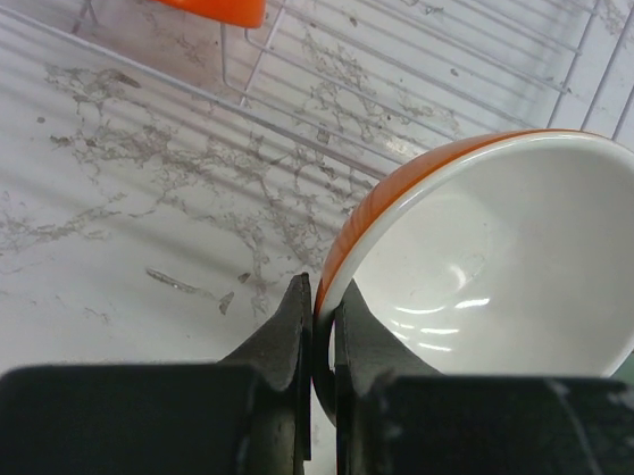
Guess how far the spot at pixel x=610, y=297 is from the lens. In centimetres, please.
14.8 cm.
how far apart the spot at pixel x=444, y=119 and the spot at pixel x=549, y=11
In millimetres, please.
110 mm.
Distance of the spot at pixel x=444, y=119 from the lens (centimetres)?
30.7 cm.
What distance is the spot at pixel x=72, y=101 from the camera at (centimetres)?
29.6 cm.
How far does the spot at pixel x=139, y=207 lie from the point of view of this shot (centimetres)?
30.0 cm.
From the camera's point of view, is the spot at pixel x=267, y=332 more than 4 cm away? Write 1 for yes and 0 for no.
1
